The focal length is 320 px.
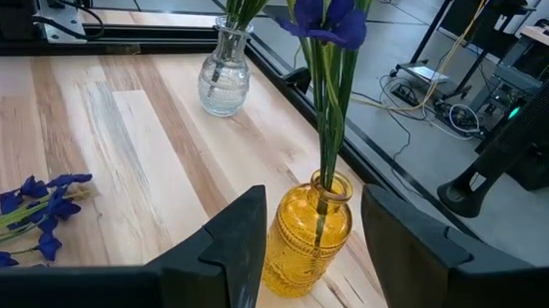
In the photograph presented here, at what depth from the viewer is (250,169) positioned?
42.0 centimetres

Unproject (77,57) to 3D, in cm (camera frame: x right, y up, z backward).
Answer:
(-30.8, 15.2, -50.4)

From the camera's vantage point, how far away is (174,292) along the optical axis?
0.137 ft

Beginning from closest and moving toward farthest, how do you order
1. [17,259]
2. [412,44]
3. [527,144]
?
1. [17,259]
2. [527,144]
3. [412,44]

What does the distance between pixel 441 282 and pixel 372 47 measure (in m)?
3.766

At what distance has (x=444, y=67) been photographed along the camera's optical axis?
2961 mm

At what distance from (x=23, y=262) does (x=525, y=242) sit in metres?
2.277

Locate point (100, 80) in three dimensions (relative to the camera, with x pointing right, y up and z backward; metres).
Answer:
(-0.258, 0.109, -0.478)

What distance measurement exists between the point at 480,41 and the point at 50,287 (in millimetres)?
3326

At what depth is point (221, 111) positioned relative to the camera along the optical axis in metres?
0.474

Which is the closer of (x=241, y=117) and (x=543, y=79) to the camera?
(x=241, y=117)

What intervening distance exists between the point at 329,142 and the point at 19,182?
313mm

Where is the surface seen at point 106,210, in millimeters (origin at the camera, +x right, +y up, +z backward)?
(-168, -57, -326)

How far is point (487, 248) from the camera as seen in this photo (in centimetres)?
6.3

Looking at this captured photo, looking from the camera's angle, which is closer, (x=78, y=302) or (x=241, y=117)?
(x=78, y=302)

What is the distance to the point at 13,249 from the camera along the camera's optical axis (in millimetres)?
276

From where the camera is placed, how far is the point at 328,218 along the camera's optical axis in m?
0.249

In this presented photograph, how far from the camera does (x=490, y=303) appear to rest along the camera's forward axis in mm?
49

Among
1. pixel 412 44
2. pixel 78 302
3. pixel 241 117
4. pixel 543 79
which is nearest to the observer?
pixel 78 302

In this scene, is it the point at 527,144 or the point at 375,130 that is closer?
the point at 527,144

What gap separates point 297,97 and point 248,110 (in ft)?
0.311

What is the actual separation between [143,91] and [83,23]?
188 mm

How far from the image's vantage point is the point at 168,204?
0.349 metres
